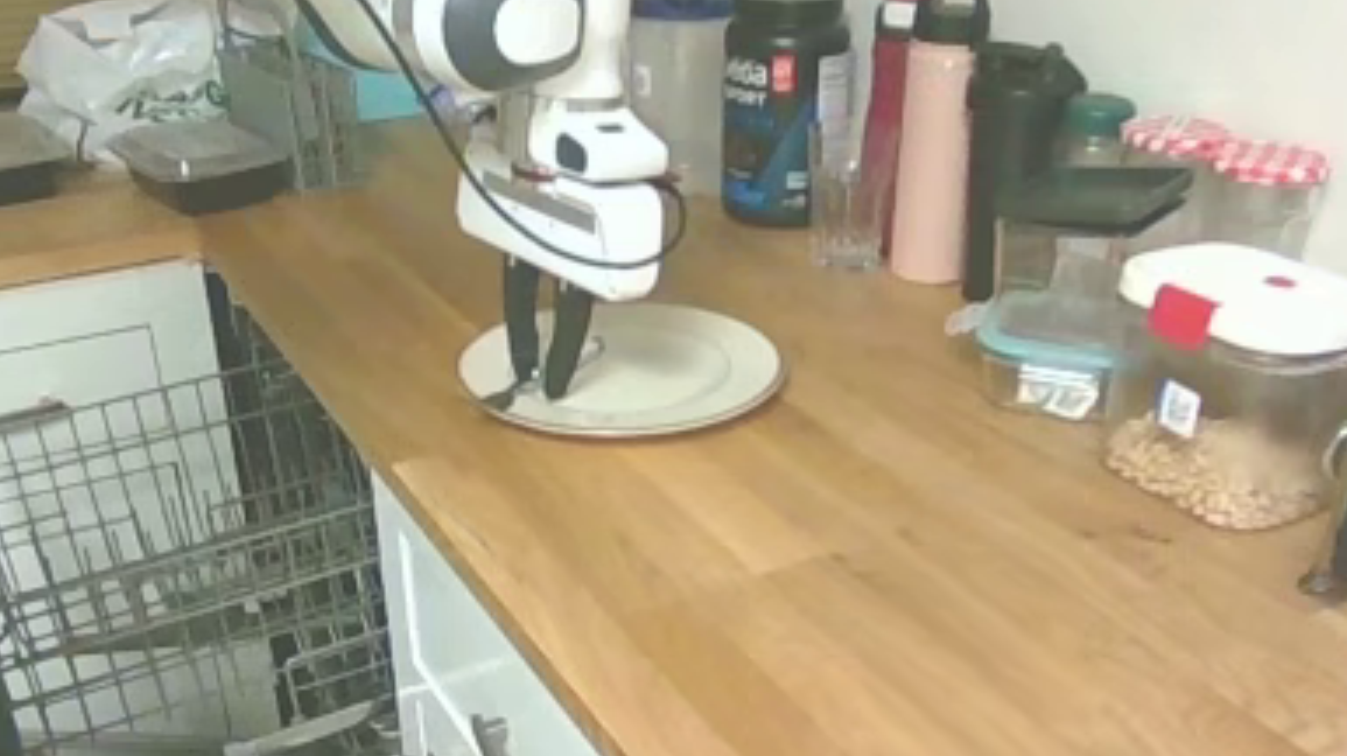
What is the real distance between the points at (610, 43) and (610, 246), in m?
0.136
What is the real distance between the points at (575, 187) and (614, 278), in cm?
6.6
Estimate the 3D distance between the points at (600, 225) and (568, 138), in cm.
6.0
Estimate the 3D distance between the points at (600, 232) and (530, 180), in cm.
7.2
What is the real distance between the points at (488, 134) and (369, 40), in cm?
16.3
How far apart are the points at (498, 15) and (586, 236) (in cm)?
16.5
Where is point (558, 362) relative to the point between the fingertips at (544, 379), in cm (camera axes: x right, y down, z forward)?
1.3, -1.0, -4.0
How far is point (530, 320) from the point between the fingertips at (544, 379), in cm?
4.6
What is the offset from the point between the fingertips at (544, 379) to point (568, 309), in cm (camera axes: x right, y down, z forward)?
2.2, -4.5, -6.3
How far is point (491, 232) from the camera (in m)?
1.026
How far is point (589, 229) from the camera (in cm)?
93.7
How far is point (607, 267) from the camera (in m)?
0.926
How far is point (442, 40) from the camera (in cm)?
82.8
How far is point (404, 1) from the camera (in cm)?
83.9
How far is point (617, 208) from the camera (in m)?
0.908
